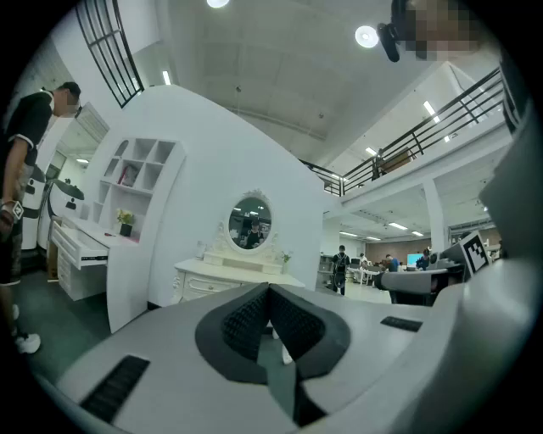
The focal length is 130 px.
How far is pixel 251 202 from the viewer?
1.416m

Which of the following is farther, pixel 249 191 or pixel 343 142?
pixel 343 142

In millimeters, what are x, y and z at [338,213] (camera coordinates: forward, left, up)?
(4023, -2232, 116)

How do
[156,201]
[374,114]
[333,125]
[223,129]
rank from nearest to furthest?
[156,201]
[223,129]
[374,114]
[333,125]

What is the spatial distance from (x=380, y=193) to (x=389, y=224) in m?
3.040

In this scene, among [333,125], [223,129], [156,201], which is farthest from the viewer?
[333,125]

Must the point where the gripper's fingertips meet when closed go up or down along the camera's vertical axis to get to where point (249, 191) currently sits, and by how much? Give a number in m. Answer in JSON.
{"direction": "up", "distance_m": 0.331}

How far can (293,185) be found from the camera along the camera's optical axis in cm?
161.1

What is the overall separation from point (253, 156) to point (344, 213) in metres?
3.570

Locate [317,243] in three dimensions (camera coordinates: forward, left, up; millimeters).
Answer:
(1531, -575, -341)

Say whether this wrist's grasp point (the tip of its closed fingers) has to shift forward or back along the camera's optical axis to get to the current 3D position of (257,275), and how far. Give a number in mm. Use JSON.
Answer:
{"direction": "forward", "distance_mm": 923}

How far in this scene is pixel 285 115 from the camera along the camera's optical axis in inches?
166.51

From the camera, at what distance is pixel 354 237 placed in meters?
6.315

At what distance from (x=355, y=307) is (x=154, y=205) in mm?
1523

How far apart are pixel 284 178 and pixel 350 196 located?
9.619ft

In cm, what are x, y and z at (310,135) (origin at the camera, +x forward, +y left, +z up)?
(488.6, -170.1, 355.4)

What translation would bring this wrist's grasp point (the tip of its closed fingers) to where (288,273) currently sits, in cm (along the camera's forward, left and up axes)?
(119.9, -16.7, -56.3)

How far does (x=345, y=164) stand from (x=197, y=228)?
6.569 metres

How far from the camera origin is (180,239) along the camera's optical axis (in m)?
1.160

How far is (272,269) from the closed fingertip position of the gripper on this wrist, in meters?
1.148

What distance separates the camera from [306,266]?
1423 mm

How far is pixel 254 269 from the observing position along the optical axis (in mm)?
1183

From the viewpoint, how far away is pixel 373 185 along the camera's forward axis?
273.2 centimetres

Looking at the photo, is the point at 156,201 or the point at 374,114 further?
the point at 374,114

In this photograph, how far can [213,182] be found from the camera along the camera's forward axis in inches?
53.78

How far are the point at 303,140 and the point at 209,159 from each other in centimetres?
509.7

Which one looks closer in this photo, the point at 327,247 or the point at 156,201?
the point at 156,201
